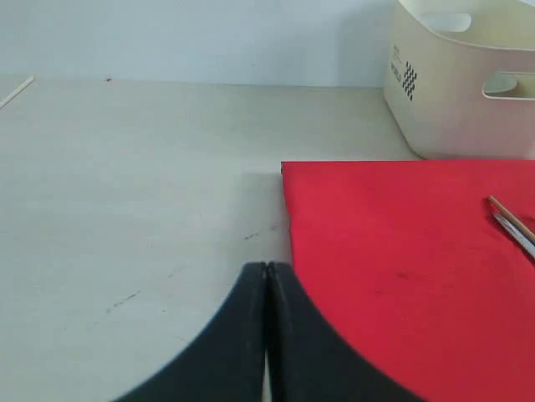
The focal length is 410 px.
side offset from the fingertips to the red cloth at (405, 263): Right by 11.5 cm.
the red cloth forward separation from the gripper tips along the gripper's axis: 19.8 cm.
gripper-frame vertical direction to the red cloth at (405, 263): Down.
